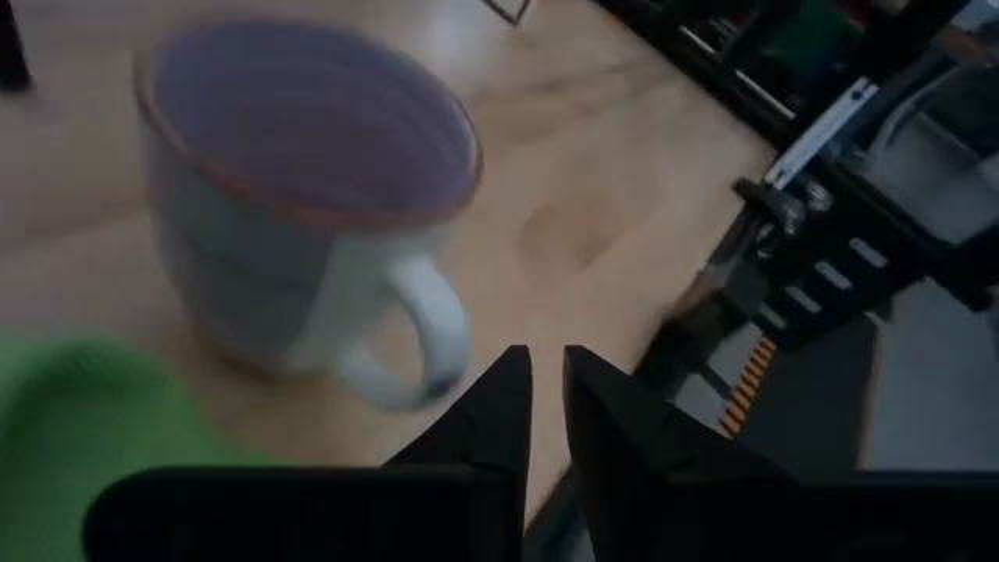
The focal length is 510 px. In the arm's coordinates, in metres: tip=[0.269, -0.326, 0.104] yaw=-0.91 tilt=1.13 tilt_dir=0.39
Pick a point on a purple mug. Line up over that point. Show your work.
Purple mug: at (305, 220)
Spot straight below the gripper: (382, 510)
Offset right in the image ~ -0.057 m
Offset up in the image ~ 0.028 m
Image right, in the arm's axes = (cos(yaw), sin(yaw)) = (cos(-0.91), sin(-0.91)) = (0.614, -0.790)
Image up, in the arm's axes = (-sin(yaw), cos(yaw)) = (0.790, 0.614)
Move = offset right * image right + offset up * image up = -0.057 * (0.614, -0.790) + 0.028 * (0.790, 0.614) = (-0.013, 0.062) m
Goal = tip + move = (0.269, -0.326) + (-0.013, 0.062) = (0.256, -0.264) m
Length of the move = sqrt((-0.013)**2 + 0.062**2) = 0.063 m
Lined up before the move (within 0.02 m)? 0.063 >= 0.02, so no
